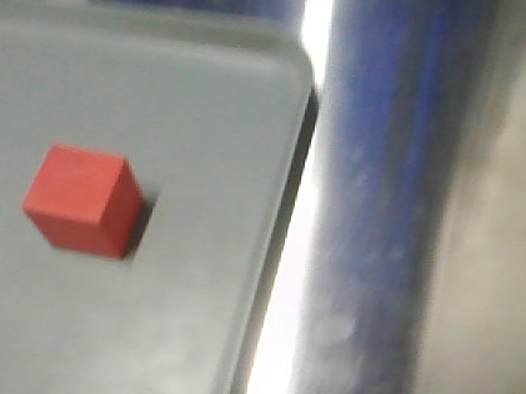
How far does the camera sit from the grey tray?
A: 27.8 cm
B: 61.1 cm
A
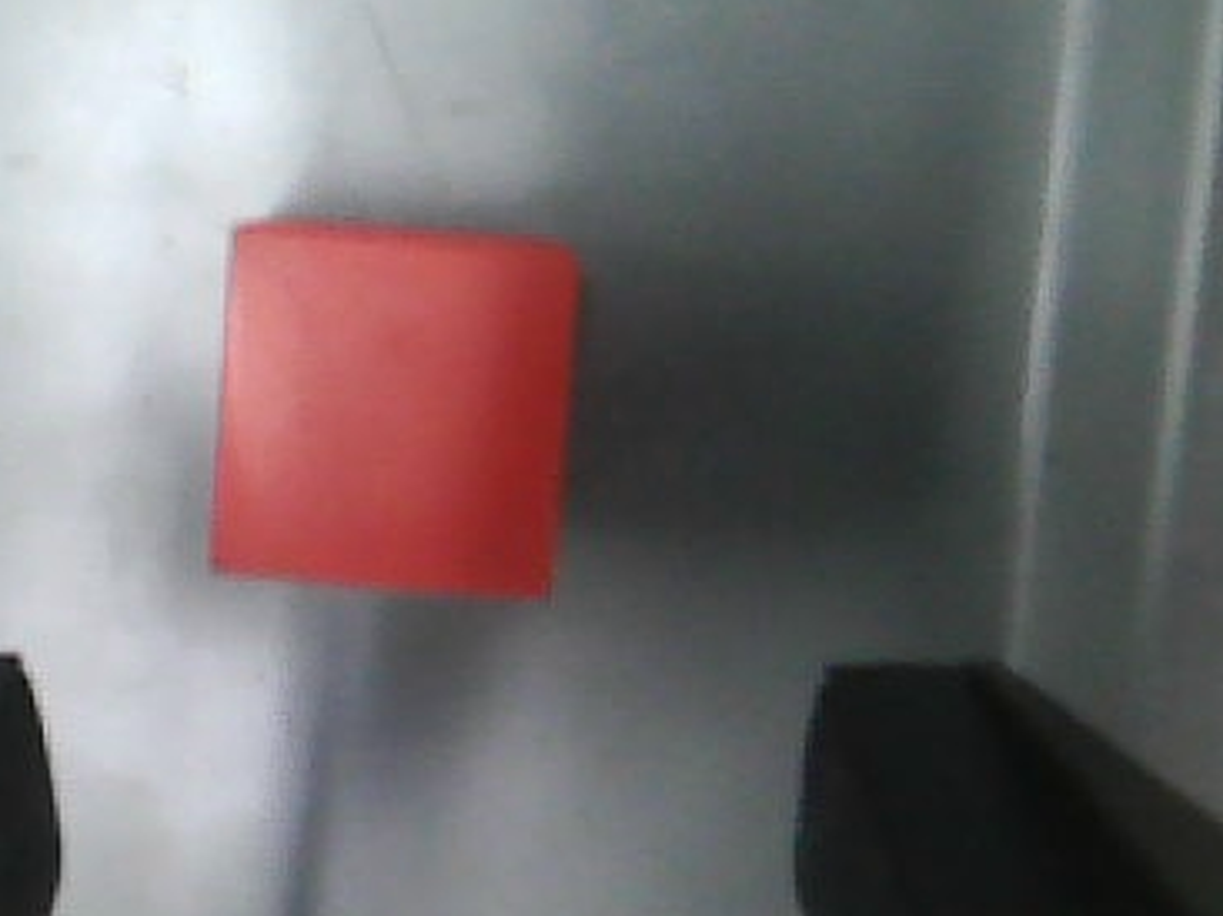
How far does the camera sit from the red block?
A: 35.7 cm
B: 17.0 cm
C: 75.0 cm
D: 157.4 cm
B
